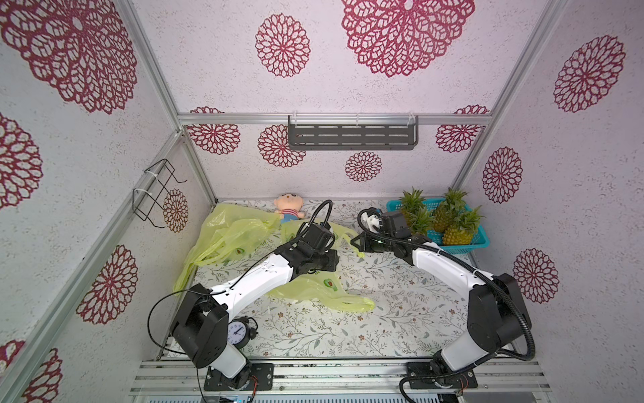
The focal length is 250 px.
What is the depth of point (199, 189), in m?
1.18
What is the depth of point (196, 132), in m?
1.00
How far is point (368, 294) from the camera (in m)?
0.93
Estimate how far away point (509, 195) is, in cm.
90.3
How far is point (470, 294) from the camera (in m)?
0.49
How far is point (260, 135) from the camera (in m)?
1.02
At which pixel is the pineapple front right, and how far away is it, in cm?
(461, 232), 95.2 cm
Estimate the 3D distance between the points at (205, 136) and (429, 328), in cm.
111.2
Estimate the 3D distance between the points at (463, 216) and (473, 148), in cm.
33.8
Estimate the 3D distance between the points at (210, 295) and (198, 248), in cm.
66.6
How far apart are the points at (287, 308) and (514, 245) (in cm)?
83.5
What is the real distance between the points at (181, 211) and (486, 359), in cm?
110.4
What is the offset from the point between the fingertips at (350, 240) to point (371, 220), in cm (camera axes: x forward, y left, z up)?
-5.9, -6.3, 7.1
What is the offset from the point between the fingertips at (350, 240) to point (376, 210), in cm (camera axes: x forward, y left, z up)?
-6.3, -7.8, 10.5
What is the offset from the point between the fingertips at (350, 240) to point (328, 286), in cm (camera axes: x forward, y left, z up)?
-5.3, 7.8, -14.8
